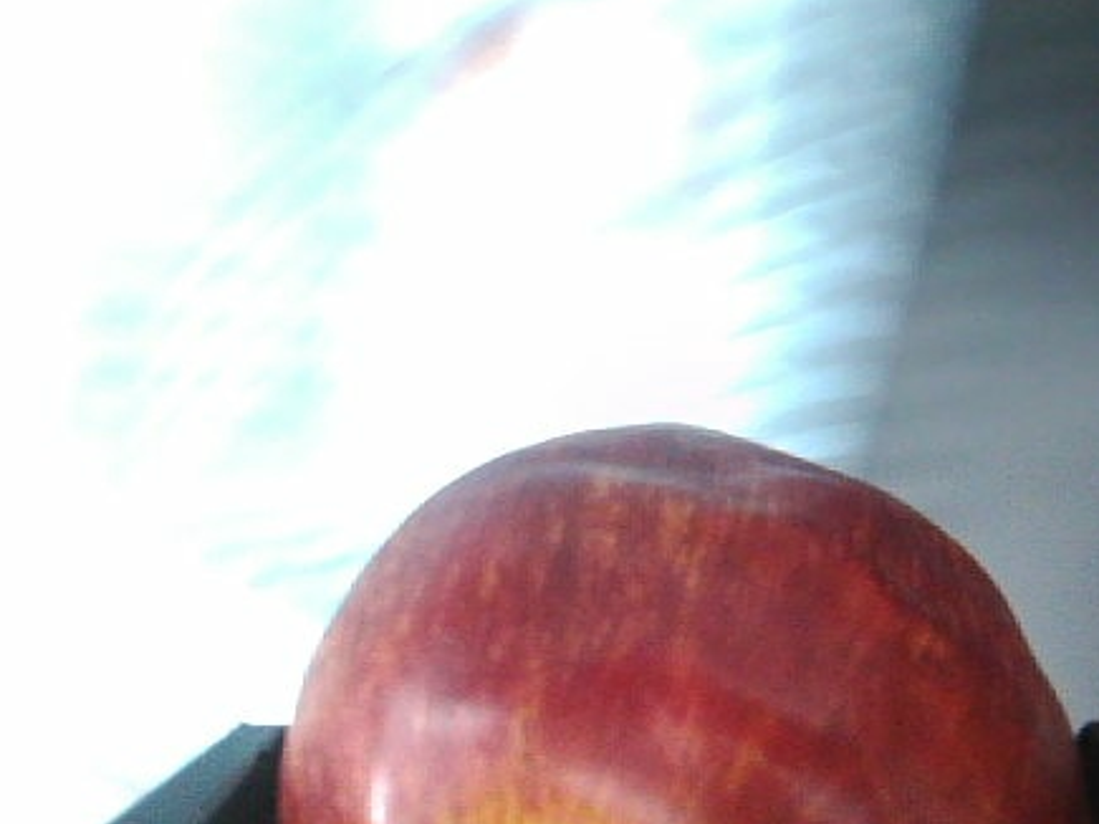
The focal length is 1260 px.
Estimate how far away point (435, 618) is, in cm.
10.6
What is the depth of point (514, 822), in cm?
9.6
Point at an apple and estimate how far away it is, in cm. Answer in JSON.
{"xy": [683, 820], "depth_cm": 8.1}
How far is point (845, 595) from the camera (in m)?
0.103
